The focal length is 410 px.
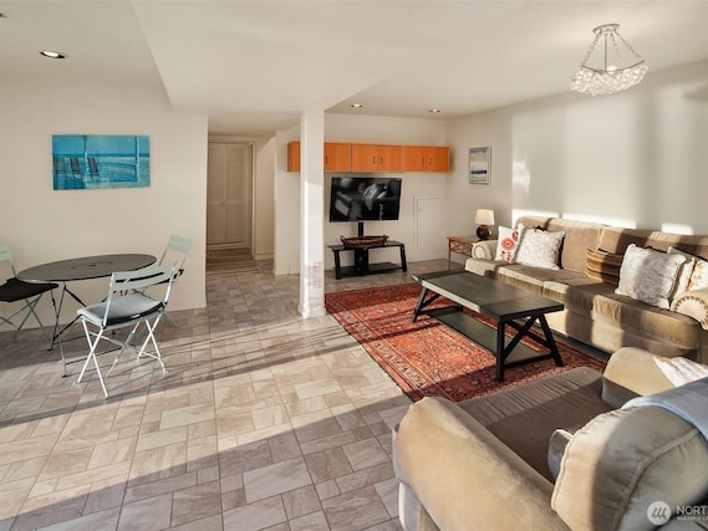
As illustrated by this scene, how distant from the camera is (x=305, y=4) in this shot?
1.88 metres

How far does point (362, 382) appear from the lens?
3038mm

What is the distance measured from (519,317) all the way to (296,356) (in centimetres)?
183

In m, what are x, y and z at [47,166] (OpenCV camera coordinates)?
(-3.04, -0.99, 4.15)

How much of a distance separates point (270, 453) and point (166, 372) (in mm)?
1415

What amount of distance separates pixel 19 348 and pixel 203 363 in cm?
176

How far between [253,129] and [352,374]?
4.42m

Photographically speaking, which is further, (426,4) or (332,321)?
(332,321)

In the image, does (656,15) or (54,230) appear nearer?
(656,15)

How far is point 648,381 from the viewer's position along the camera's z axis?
1.72 meters

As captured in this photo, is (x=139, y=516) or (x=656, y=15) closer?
(x=139, y=516)

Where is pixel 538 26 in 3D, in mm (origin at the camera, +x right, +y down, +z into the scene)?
(1285, -1665, 2827)

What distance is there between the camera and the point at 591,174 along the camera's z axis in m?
4.62

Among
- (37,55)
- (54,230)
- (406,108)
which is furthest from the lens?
(406,108)

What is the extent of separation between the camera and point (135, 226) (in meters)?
4.52

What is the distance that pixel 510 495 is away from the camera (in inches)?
42.0

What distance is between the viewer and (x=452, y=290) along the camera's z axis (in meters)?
3.63

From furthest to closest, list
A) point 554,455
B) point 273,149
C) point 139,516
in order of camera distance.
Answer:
point 273,149, point 139,516, point 554,455

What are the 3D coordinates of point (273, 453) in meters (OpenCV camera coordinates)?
(-0.44, 1.02, 2.24)

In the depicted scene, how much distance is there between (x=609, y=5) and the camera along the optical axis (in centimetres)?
247

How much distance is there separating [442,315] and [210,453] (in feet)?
8.50

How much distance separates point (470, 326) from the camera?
12.6 ft

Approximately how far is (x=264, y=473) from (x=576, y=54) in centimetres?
391
